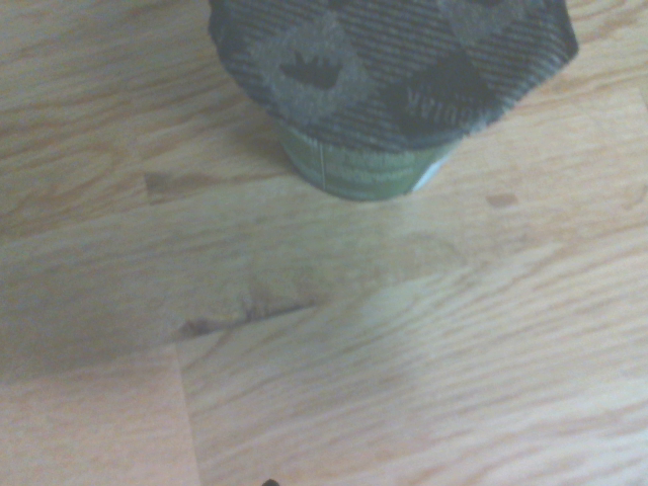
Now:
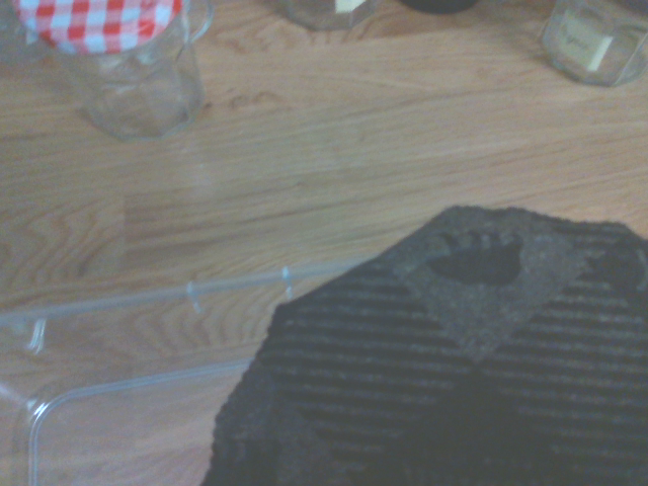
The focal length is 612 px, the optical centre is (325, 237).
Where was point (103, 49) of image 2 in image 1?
out of view
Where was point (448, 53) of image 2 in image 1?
out of view
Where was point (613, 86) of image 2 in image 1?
out of view
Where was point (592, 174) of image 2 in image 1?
out of view
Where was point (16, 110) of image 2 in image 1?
out of view
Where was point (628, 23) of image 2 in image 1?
out of view
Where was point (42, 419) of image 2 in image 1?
out of view
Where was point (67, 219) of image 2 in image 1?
out of view
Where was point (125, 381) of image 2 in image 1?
out of view
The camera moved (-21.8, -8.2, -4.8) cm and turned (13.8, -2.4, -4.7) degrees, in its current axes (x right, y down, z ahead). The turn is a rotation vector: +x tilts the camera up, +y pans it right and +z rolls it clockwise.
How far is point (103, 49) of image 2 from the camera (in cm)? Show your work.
In image 1: out of view, so can't triangulate
Depth by eye: about 30.5 cm
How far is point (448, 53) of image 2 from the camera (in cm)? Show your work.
In image 1: out of view, so can't triangulate
Depth by eye: about 41.4 cm
